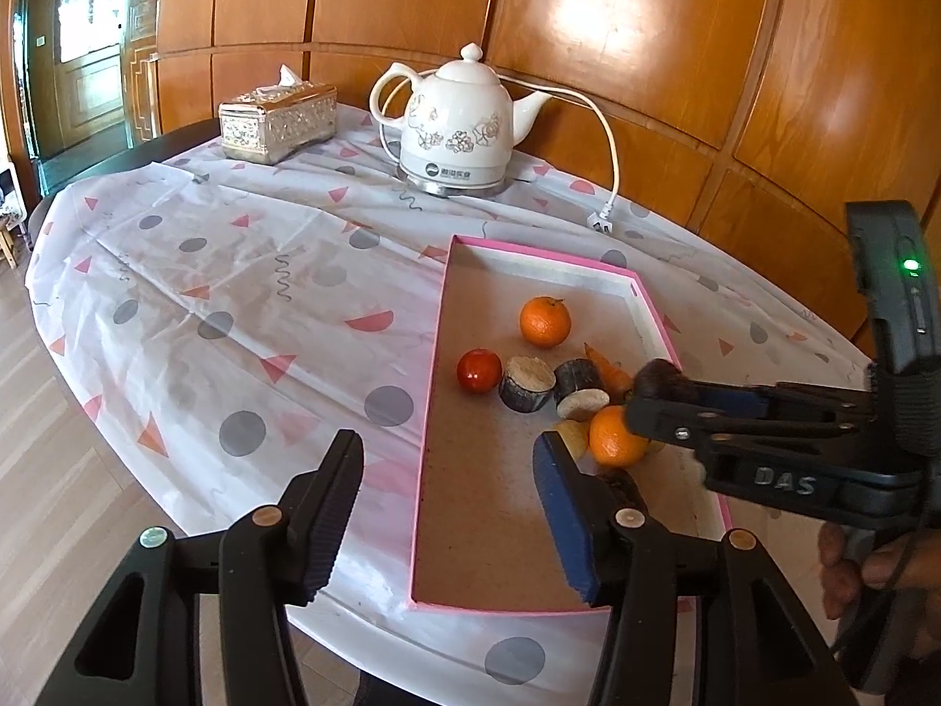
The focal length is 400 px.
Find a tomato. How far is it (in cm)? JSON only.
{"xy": [480, 372], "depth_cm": 25.0}
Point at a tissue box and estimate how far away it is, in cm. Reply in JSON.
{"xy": [267, 124], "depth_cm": 47.2}
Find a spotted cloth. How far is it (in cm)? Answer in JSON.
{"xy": [223, 312], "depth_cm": 28.3}
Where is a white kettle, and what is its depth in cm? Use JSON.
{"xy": [462, 124], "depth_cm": 43.1}
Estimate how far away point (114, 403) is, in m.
0.221
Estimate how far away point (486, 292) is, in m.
0.344
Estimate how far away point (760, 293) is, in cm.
44.8
